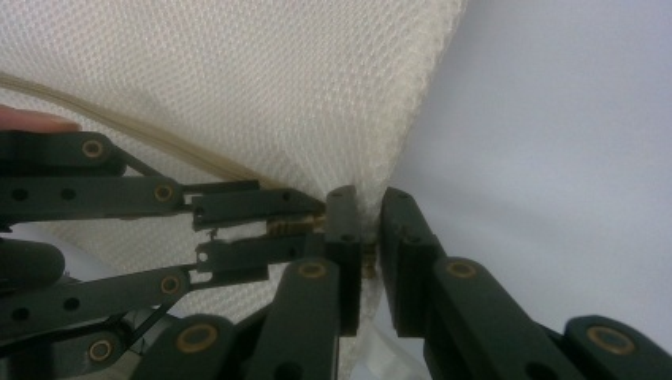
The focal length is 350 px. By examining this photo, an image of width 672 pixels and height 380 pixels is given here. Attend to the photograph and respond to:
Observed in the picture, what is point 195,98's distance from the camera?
16.1 centimetres

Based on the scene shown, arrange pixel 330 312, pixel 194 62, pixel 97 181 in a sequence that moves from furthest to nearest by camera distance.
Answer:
pixel 194 62
pixel 97 181
pixel 330 312

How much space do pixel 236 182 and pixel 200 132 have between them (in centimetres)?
4.5

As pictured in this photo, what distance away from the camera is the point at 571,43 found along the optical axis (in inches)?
5.81

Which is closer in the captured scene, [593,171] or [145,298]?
[145,298]

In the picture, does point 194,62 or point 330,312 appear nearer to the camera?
point 330,312

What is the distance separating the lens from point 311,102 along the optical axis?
0.412 feet

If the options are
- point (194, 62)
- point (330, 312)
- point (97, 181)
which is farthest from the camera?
point (194, 62)

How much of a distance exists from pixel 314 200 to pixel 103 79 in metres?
0.130

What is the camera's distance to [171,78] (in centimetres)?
16.3

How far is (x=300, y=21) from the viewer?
0.139 meters

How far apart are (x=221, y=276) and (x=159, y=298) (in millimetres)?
20

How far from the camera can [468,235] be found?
0.580ft

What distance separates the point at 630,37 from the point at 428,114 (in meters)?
0.086

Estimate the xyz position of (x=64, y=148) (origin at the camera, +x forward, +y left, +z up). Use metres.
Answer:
(0.102, 0.081, 0.012)

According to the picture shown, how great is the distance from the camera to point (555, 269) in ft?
0.569

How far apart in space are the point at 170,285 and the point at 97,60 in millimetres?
132

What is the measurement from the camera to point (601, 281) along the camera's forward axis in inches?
6.72

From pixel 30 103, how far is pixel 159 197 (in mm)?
146

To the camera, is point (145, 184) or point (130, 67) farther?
point (130, 67)

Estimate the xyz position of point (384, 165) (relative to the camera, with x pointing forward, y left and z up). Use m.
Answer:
(0.103, -0.015, 0.007)

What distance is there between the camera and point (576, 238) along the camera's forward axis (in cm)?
16.8

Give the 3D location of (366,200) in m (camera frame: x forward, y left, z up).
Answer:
(0.104, -0.009, -0.003)
